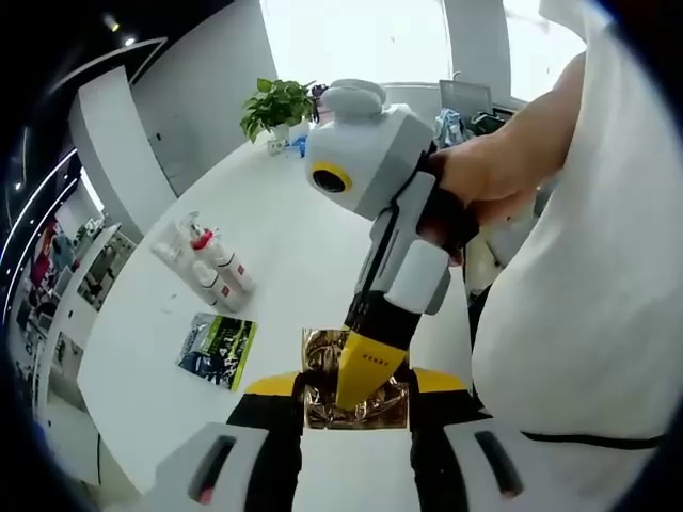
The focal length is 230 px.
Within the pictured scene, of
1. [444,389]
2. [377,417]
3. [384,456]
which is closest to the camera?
[444,389]

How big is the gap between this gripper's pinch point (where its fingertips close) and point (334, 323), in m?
0.184

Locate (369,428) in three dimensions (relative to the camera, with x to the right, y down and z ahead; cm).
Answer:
(1.1, 9.2, 10.8)

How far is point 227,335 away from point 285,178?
0.520 meters

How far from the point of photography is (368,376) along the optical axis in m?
0.102

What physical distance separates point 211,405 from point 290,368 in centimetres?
14.6

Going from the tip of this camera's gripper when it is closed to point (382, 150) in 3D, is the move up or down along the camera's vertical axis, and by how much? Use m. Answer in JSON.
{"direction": "up", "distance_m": 0.109}

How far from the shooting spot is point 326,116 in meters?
0.730

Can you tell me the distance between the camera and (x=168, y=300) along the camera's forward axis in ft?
1.290

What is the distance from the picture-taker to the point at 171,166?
2.258 meters

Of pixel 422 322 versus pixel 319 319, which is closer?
pixel 422 322

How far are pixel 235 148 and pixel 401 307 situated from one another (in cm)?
294.7

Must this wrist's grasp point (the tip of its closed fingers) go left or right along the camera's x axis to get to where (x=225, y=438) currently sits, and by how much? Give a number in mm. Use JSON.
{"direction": "left", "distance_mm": 39}

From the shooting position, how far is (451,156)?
0.345 ft

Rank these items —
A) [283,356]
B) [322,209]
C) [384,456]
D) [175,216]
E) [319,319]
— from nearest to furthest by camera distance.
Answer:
[384,456] < [283,356] < [319,319] < [322,209] < [175,216]

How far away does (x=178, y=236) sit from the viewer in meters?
0.252

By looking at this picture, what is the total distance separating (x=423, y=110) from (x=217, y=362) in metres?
2.396

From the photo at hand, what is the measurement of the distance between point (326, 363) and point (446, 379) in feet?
0.214

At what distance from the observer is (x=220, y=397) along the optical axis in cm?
24.9

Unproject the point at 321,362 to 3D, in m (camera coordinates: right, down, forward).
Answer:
(-0.017, 0.052, 0.119)

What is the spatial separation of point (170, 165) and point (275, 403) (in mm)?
3755

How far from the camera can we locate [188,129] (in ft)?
6.194

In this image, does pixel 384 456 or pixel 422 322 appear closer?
pixel 384 456

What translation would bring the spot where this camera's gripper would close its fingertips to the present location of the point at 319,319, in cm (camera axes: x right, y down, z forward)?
(-4.2, 2.0, 19.0)

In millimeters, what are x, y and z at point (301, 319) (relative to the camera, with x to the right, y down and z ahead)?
(-73, 72, 319)

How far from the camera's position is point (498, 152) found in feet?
0.328

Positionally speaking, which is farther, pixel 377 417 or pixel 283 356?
pixel 283 356
